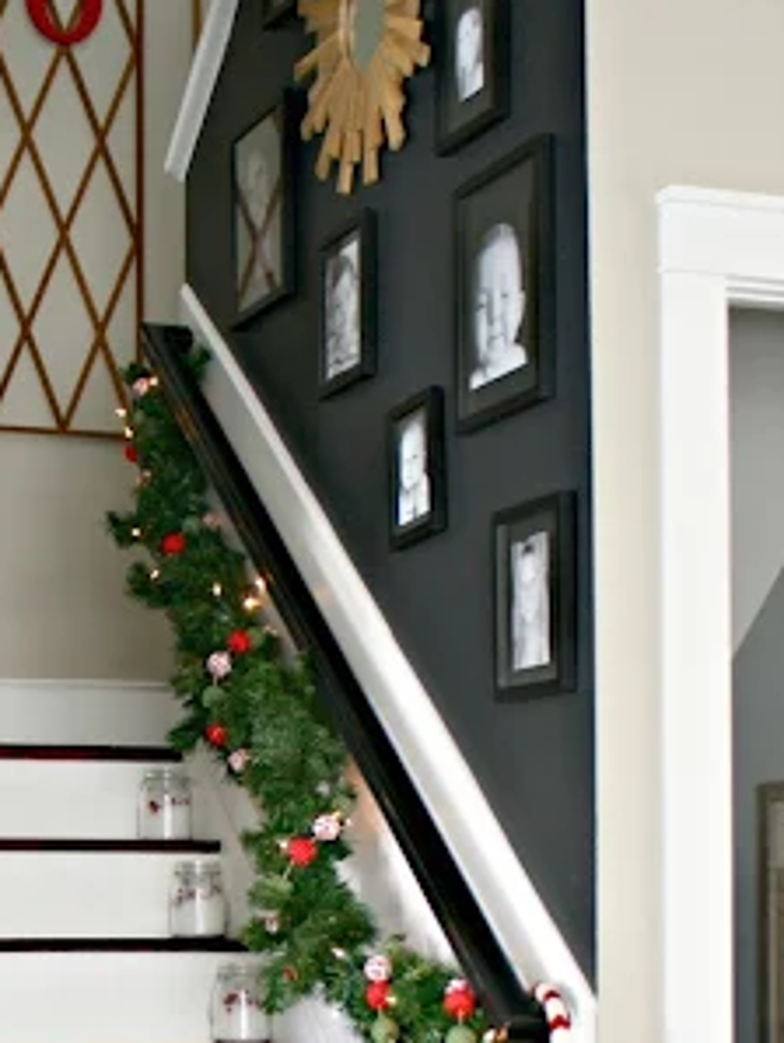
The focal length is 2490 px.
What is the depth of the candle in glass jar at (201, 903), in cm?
447.7
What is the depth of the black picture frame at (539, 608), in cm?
351.8
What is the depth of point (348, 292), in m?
4.22
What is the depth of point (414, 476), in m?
3.93
